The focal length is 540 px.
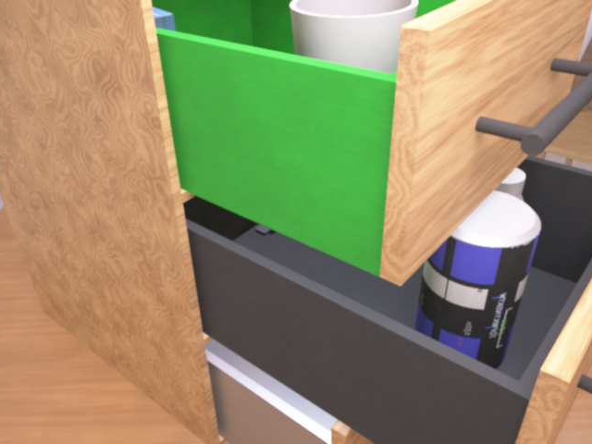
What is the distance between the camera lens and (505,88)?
300 mm

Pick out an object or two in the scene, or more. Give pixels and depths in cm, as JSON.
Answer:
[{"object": "can", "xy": [479, 279], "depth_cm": 34.4}]

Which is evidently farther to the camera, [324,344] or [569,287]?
[569,287]

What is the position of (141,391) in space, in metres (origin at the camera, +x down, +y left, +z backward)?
(0.180, 0.164, -0.566)

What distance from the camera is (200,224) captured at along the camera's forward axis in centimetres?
49.5

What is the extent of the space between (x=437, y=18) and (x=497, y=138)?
0.402 feet

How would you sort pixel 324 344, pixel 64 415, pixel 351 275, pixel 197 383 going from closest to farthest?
1. pixel 324 344
2. pixel 197 383
3. pixel 351 275
4. pixel 64 415

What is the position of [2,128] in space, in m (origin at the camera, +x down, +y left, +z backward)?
(-0.087, 0.272, -0.488)

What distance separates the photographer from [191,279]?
395mm

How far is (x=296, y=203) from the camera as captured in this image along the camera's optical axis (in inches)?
11.77

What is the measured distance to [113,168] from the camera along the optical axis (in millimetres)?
388

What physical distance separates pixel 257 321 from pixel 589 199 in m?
0.280

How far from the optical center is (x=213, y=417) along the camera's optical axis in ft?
1.587

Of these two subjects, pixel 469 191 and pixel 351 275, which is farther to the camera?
pixel 351 275

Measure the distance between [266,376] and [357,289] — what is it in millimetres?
162

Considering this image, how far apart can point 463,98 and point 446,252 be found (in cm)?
12.0

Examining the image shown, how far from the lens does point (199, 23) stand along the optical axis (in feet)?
1.705

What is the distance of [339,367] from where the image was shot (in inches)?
13.49
